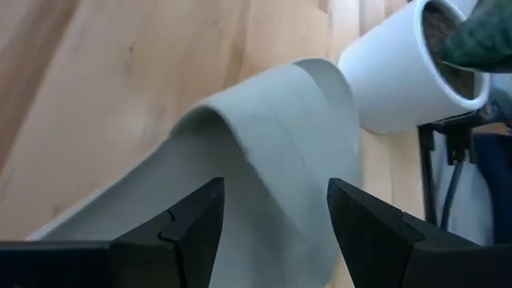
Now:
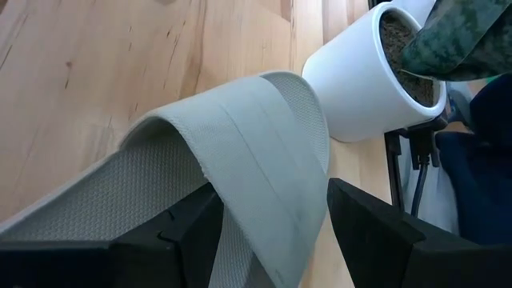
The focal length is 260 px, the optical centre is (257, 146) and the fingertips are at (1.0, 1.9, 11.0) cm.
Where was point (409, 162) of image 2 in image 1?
[443, 158]
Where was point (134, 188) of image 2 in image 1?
[183, 174]
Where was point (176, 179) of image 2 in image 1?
[222, 166]
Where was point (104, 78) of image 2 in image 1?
[159, 63]
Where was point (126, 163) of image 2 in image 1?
[175, 150]
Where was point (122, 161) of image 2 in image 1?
[172, 148]
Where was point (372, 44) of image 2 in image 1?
[412, 34]
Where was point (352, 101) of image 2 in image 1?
[387, 91]
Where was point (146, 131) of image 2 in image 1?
[195, 119]
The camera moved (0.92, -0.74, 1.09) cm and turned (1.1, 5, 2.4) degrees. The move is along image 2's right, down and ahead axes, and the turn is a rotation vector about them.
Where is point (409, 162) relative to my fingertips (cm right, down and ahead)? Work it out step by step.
In image 1: (443, 158)
Lens distortion: small
Corrected for the turn = (443, 158) rotated by (-1.1, -5, -2.4) degrees = (411, 155)
Disparity in y = 155 - 162 = -7 px, too small to triangulate
Depth: about 28.9 cm
Right of the camera = (x - centre x) * depth / focal length = (409 - 257) * 28.9 / 260 = 16.9 cm
Down from the camera = (y - centre y) * depth / focal length = (162 - 146) * 28.9 / 260 = 1.8 cm
Offset = (right, down, depth) - fingertips = (16.9, 1.8, 28.9) - (1.0, 1.9, 11.0) = (15.9, -0.1, 17.9) cm
Between the fingers? no
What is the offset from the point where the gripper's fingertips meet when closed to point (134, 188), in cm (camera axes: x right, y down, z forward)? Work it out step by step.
In image 1: (183, 174)
Lens distortion: small
Corrected for the turn = (183, 174) rotated by (-1.1, -5, -2.4) degrees = (159, 184)
Disparity in x = 159 - 134 = 25 px
Pixels from centre = 159 - 257 = -98 px
Depth = (focal length * move right - pixels from centre * move ahead) / disparity = (260 * 0.92 - (-98) * 1.09) / 25 = (239.2 - (-106.82)) / 25 = 346.02 / 25 = 13.8 cm
Right of the camera = (x - centre x) * depth / focal length = (134 - 257) * 13.8 / 260 = -6.5 cm
Down from the camera = (y - centre y) * depth / focal length = (188 - 146) * 13.8 / 260 = 2.2 cm
Offset = (right, down, depth) - fingertips = (-6.5, 2.2, 13.8) - (1.0, 1.9, 11.0) = (-7.5, 0.3, 2.8) cm
Between the fingers? no
